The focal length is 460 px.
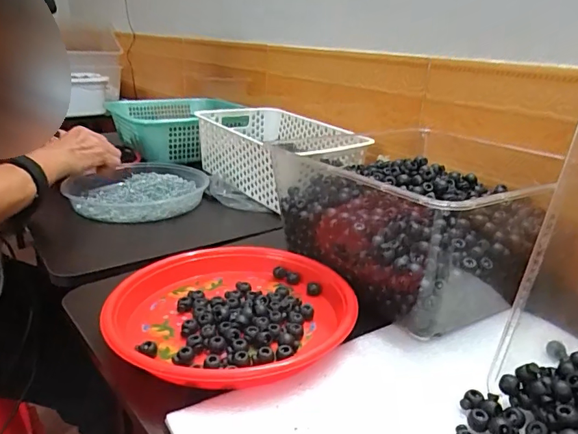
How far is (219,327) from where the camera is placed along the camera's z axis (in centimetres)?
43.4

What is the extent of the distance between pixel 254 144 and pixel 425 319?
0.412m

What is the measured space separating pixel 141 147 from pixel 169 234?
328 mm

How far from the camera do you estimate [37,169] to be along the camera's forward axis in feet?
2.127

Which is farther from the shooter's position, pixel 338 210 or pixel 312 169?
pixel 312 169

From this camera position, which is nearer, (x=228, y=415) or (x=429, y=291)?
(x=228, y=415)

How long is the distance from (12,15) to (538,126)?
3.951ft

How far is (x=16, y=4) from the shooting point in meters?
1.092

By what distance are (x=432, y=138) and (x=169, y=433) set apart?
22.24 inches

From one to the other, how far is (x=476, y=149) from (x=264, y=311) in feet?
1.317

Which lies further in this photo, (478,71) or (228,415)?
(478,71)

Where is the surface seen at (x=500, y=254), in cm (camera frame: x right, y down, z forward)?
(20.3, 3.6, 44.5)

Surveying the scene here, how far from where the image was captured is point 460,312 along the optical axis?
44.8cm

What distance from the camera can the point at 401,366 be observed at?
420 millimetres

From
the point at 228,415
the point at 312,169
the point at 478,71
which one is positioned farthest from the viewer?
the point at 312,169

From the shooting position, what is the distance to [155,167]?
2.813 feet

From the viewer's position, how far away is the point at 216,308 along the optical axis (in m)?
0.452

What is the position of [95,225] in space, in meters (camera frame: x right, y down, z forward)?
(-0.296, 0.013, 0.709)

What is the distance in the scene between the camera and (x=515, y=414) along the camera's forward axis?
34.0cm

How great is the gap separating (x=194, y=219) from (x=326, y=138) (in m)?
0.289

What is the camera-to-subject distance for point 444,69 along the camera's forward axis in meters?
0.674

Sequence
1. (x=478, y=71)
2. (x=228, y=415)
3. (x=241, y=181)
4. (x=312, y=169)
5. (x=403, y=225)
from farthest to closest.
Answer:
(x=241, y=181)
(x=312, y=169)
(x=478, y=71)
(x=403, y=225)
(x=228, y=415)

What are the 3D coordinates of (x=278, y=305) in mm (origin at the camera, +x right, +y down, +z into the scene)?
(-11, 89, 467)
